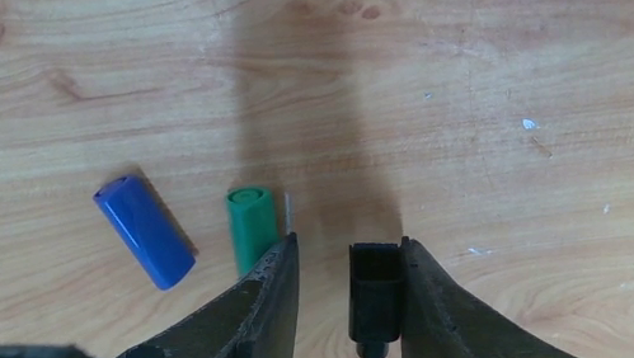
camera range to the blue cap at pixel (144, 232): 14.4 centimeters.
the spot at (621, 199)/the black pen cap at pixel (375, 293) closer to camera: The black pen cap at pixel (375, 293).
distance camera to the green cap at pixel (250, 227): 14.5 centimeters.
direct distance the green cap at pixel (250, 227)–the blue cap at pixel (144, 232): 2.7 centimeters.
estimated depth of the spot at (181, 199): 15.0 centimeters.
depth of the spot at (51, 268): 15.9 centimeters.
